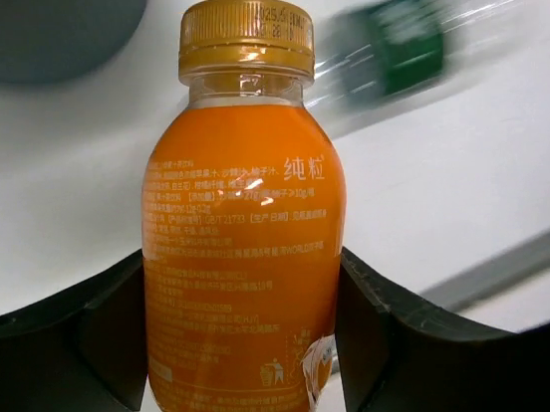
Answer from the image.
### Point to an orange bottle, then give the depth in millimetres. Return JSON.
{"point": [243, 234], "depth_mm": 96}

### distance from camera to pixel column 32, row 243? I need it in millimetres. Return JSON.
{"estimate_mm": 251}

